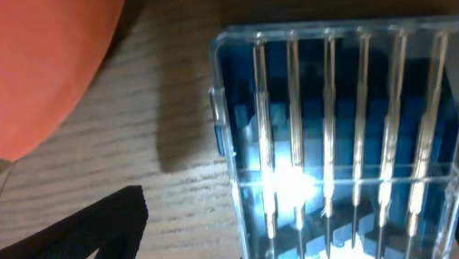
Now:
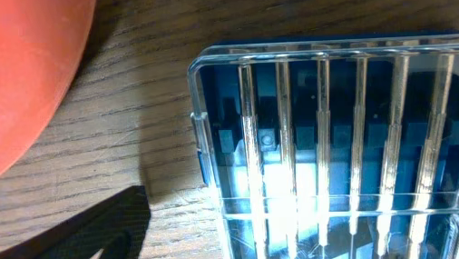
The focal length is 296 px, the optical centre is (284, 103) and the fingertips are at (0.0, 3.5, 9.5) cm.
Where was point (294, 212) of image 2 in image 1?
[301, 183]
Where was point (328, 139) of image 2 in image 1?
[334, 113]
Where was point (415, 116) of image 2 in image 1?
[413, 94]
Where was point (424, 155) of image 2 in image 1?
[422, 129]
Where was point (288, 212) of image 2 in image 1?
[296, 183]
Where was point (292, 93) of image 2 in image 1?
[300, 72]
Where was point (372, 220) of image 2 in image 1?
[374, 191]
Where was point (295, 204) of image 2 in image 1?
[302, 175]
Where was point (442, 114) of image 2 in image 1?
[437, 90]
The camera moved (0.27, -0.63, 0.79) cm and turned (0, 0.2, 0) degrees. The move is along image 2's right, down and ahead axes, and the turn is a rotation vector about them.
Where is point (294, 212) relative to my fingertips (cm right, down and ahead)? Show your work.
Match in image 1: (301, 183)
Lens distortion: small
With the camera's turn undone = (301, 183) rotated by (0, -0.2, 0) degrees = (300, 183)
Shift in y = 183 - 212 = -29 px
Pixels from centre = 183 - 103 = 80 px
Depth = (focal length × move down - pixels from centre × move ahead) / shift = (296 × (-0.63) - 80 × 0.79) / (-29) = (-186.48 - 63.2) / (-29) = -249.68 / (-29) = 8.6 cm
Right of the camera = (x - centre x) × depth / focal length = (294 - 284) × 8.6 / 296 = 0.3 cm
Down from the camera = (y - centre y) × depth / focal length = (212 - 103) × 8.6 / 296 = 3.2 cm
Offset = (right, down, depth) - fingertips = (0.3, 3.2, 8.6) - (0.0, 3.5, 9.5) = (0.3, -0.3, -0.9) cm
If I closed now, would that point be between the fingertips? yes
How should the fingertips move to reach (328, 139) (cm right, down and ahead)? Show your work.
Match in image 1: (334, 113)
Lens distortion: small
With the camera's turn undone = (334, 113) rotated by (0, -0.2, 0) degrees = (333, 113)
Shift in y = 113 - 139 = -26 px
Pixels from centre = 113 - 103 = 10 px
Depth = (focal length × move down - pixels from centre × move ahead) / shift = (296 × (-0.63) - 10 × 0.79) / (-26) = (-186.48 - 7.9) / (-26) = -194.38 / (-26) = 7.5 cm
Right of the camera = (x - centre x) × depth / focal length = (328 - 284) × 7.5 / 296 = 1.1 cm
Down from the camera = (y - centre y) × depth / focal length = (139 - 103) × 7.5 / 296 = 0.9 cm
Offset = (right, down, depth) - fingertips = (1.1, 0.9, 7.5) - (0.0, 3.5, 9.5) = (1.1, -2.6, -2.0) cm
If I closed now, would that point be between the fingertips? no
